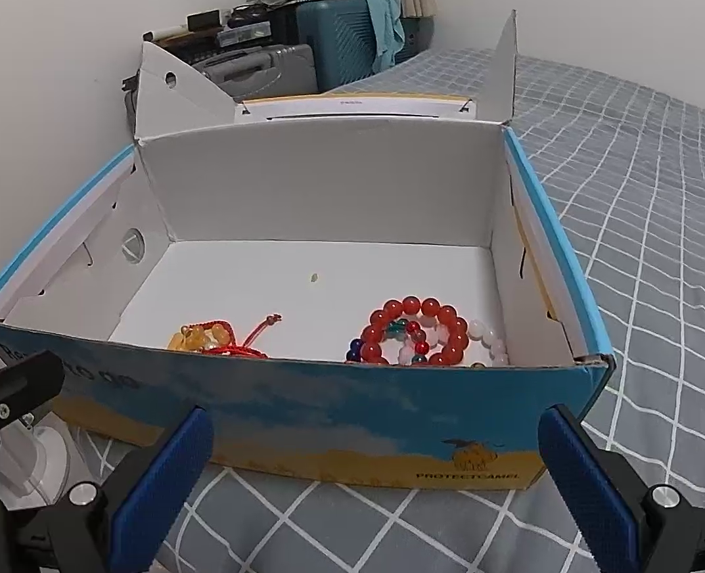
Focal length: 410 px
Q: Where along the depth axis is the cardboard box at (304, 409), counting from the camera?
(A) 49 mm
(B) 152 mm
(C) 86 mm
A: B
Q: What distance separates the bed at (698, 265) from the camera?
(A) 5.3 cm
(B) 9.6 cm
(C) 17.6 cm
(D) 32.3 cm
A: D
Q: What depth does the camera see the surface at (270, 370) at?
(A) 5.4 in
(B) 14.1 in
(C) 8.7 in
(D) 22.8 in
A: A
